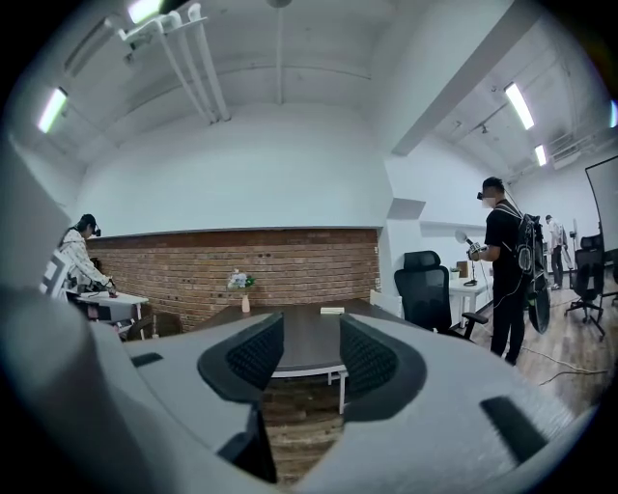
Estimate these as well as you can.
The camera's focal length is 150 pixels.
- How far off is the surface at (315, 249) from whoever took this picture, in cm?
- It's about 131.0cm away.
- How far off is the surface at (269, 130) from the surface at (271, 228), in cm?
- Somewhere around 107.8cm.
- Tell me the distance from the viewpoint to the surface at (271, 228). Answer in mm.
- 1189mm, roughly.
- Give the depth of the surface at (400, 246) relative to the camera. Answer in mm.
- Around 1203mm.
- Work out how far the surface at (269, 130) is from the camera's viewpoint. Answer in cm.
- Approximately 129.1cm.
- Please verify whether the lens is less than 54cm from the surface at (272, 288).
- no
